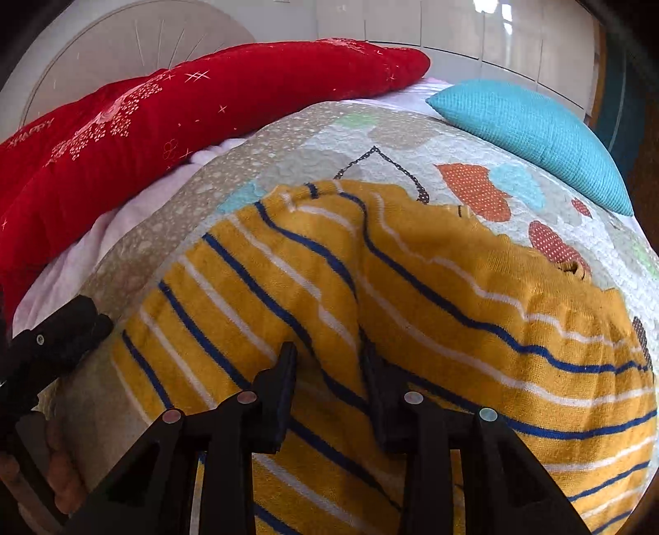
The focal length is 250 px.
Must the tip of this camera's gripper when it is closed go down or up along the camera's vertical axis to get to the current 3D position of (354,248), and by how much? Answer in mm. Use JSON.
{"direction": "up", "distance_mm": 56}

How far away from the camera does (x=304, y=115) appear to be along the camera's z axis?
381mm

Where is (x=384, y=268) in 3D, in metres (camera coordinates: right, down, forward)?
(0.033, -0.008, 0.138)

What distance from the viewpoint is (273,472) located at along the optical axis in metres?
0.09

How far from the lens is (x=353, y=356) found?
4.22 inches

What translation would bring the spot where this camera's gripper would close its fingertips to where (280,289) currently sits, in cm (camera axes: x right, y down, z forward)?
(-2.5, -3.3, 0.2)

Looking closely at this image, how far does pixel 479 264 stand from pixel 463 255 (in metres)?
0.01

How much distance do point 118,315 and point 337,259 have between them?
0.624 ft

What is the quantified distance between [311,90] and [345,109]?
0.08 m

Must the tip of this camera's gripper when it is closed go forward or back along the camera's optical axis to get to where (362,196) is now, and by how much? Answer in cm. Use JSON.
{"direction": "forward", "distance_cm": 3.8}

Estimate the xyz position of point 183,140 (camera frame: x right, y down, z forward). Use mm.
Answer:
(-210, -212, 287)

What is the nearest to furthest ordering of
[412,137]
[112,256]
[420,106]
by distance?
[112,256] < [412,137] < [420,106]

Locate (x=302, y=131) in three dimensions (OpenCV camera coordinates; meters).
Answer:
(-0.034, -0.229, 0.332)

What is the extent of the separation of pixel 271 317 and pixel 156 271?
0.14 metres

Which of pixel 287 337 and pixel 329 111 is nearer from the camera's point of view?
pixel 287 337

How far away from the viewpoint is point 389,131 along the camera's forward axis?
0.32 meters

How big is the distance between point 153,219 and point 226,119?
21.1 centimetres

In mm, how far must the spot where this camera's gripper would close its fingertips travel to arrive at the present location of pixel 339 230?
69

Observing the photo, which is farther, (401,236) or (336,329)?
(401,236)

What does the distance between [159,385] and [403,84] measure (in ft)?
2.97

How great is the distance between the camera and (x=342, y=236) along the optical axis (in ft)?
0.47

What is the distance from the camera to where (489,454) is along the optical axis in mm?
47

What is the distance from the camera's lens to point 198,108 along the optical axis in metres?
0.27

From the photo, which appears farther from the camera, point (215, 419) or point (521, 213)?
point (521, 213)

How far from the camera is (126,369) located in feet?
0.36

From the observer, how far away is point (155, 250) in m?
0.20

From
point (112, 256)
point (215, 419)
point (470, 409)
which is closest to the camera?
point (215, 419)
